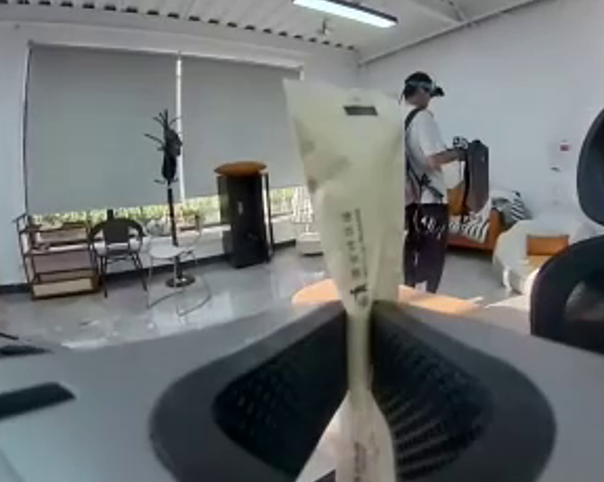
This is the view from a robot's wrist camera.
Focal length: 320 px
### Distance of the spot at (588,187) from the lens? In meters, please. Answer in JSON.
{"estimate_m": 0.306}

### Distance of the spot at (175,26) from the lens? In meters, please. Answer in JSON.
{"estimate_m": 3.036}

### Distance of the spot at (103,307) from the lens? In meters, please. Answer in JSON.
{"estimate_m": 2.766}

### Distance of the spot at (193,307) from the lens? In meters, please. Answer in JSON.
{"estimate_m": 2.782}

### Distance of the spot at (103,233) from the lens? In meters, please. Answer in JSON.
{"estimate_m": 3.230}

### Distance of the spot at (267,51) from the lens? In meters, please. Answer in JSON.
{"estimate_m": 3.720}

